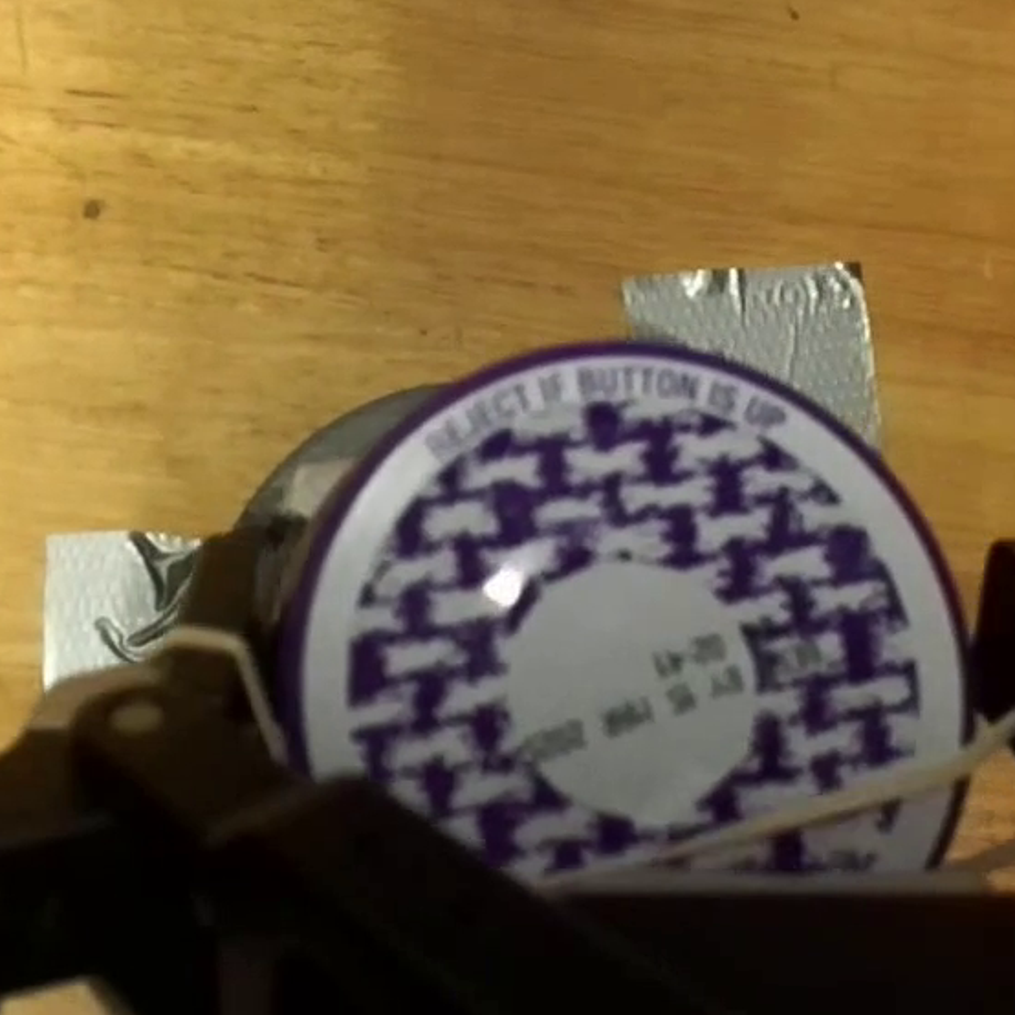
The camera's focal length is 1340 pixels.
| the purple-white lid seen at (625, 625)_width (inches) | 2.4 |
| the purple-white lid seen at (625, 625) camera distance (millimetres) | 124 |
